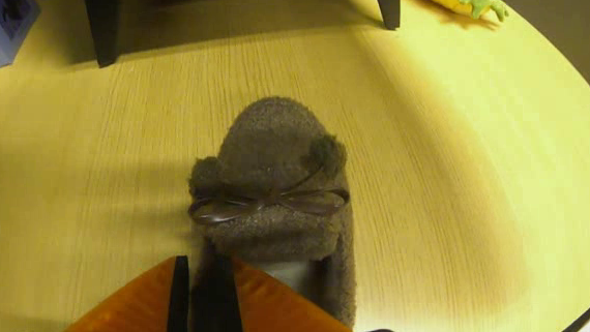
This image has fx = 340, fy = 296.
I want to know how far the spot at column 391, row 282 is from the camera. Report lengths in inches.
8.4
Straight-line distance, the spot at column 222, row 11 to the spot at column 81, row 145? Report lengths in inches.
9.6
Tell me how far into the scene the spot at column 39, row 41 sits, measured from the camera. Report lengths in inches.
13.2
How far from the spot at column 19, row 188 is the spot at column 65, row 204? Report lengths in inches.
2.2
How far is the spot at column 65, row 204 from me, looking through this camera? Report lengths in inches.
8.8
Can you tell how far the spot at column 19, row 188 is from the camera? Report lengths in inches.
8.8
